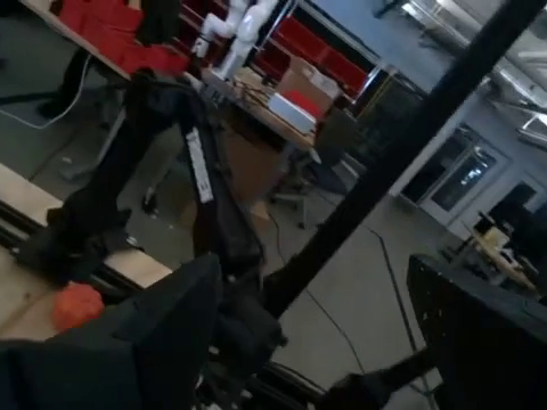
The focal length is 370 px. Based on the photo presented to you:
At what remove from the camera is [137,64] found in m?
1.93

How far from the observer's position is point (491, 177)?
203.17 inches

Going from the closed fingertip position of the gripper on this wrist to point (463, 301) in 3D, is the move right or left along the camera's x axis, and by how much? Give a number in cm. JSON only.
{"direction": "right", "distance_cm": 2.8}

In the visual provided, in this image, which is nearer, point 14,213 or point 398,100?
point 14,213

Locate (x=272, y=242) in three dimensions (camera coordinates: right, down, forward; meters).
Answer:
(-0.002, 0.304, 3.028)

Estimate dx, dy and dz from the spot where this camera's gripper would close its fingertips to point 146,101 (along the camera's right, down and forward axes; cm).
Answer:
(-18.6, -16.1, 40.0)

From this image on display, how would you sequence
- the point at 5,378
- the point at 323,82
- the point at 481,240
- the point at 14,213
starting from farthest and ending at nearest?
the point at 481,240 > the point at 323,82 > the point at 14,213 > the point at 5,378

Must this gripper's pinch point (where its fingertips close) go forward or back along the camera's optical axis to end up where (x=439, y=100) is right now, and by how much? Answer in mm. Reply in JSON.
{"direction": "forward", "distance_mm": 377}

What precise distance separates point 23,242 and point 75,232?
9.9 cm

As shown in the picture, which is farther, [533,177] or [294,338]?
[533,177]

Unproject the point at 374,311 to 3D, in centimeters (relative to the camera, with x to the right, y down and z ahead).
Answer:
(86.5, 91.3, 312.2)

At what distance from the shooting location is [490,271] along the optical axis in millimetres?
4606

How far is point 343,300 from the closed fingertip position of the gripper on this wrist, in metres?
3.02

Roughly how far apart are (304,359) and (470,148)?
4.37 meters

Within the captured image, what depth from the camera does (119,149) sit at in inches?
22.47

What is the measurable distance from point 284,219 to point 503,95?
12.229 feet

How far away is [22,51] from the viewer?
317.5cm

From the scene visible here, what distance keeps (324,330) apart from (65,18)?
7.793 feet

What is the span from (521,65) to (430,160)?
1.67 metres

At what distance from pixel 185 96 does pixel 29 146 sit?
2226 millimetres

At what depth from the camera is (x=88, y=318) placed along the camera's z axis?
1.944ft

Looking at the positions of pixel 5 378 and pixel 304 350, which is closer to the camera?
pixel 5 378

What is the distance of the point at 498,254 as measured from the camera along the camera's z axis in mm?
4331

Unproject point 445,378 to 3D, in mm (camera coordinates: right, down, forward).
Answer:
(42, 43, 88)

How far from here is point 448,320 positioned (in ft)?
0.28

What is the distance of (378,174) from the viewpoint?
0.53 m

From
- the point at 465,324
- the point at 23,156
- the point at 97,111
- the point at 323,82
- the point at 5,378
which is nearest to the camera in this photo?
the point at 5,378
